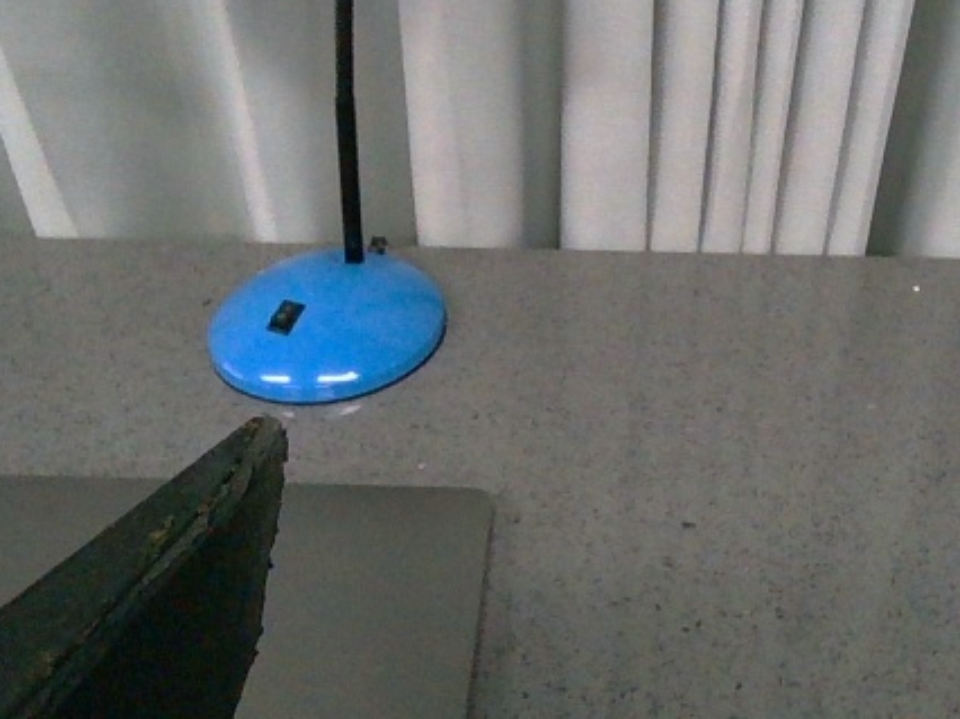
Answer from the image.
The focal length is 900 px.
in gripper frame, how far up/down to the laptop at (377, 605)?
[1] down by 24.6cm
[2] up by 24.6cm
[1]
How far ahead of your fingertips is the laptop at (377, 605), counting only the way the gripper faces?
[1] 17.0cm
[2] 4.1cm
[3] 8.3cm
[1]
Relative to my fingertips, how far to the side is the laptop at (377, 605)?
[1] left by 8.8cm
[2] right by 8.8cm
[1]
